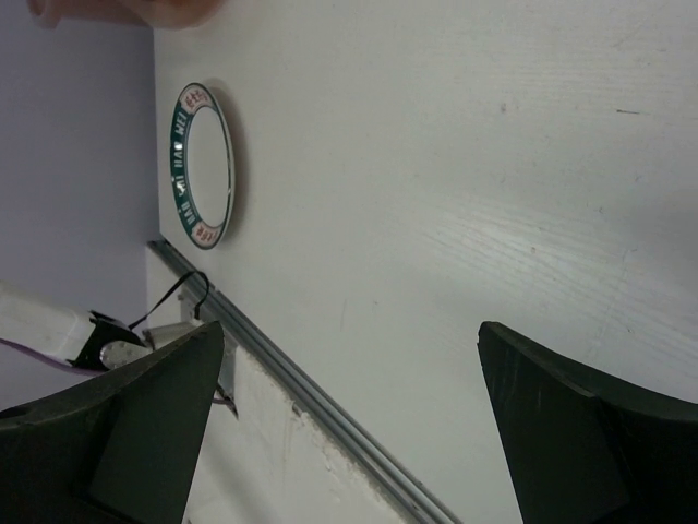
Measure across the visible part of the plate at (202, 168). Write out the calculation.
Real size: about 19.4 cm
Edges: (202, 84), (202, 248)
Size in pixels = 248 - 84 = 164 px
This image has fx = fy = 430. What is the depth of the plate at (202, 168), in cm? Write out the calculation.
Depth = focal length * real size / size in pixels = 430 * 19.4 / 164 = 50.9 cm
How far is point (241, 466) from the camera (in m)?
0.584
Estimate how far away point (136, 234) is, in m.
0.782
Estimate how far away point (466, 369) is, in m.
0.271
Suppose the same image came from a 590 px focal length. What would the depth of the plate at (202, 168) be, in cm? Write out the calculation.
Depth = focal length * real size / size in pixels = 590 * 19.4 / 164 = 69.8 cm
